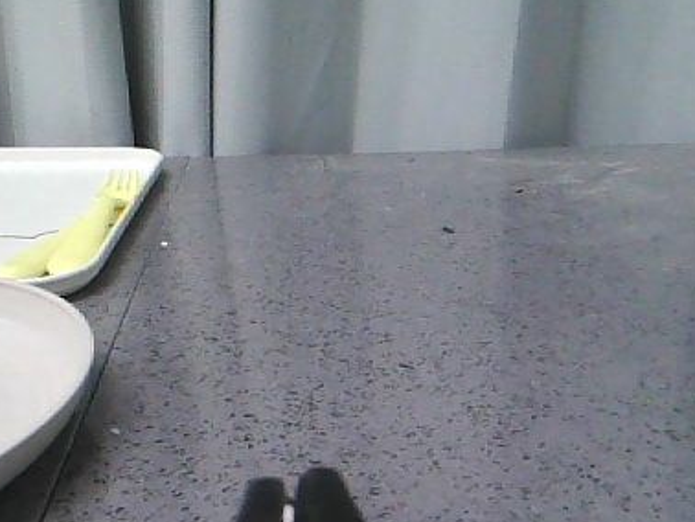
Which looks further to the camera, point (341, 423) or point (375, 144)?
point (375, 144)

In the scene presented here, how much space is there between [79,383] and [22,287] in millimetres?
96

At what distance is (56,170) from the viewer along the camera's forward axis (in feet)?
2.144

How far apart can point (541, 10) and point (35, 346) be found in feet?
1.604

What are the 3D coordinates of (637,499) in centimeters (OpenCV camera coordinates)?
(9.0, 7.4, 28.8)

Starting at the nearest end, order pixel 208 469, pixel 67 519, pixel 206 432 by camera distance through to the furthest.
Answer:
pixel 67 519
pixel 208 469
pixel 206 432

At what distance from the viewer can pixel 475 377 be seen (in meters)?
0.361

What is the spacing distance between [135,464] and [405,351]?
5.08 inches

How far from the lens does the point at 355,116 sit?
726 mm

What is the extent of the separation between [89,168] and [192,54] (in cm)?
11.4

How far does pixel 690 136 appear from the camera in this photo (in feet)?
2.431

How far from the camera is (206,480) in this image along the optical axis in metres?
0.292

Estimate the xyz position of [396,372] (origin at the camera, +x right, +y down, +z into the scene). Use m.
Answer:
(0.020, 0.045, 0.365)

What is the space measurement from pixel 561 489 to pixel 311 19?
483 mm

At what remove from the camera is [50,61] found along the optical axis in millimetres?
673

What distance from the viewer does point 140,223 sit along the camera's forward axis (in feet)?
1.787

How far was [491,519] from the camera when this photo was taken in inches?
10.88

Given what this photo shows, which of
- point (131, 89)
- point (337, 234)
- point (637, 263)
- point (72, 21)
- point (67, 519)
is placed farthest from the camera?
point (131, 89)

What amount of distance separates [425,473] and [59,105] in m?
0.495

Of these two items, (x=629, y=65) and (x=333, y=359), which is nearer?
(x=333, y=359)

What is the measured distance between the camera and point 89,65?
0.669m

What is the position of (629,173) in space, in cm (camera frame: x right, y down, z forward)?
(19.4, -6.0, 64.5)

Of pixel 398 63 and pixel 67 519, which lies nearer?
pixel 67 519
